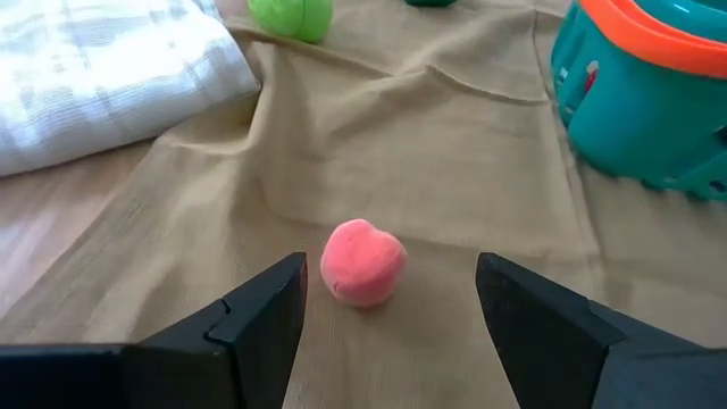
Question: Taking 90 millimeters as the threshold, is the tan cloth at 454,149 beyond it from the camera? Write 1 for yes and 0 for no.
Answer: 1

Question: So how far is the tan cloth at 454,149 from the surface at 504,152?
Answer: About 30 millimeters, straight-line.

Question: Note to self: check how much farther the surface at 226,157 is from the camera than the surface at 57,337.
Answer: The surface at 226,157 is 34 millimeters farther back.

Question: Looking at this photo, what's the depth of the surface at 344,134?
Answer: 198 millimeters.

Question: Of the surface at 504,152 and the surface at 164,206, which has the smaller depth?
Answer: Pretty sure it's the surface at 164,206.

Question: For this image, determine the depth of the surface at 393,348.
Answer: Around 139 millimeters.

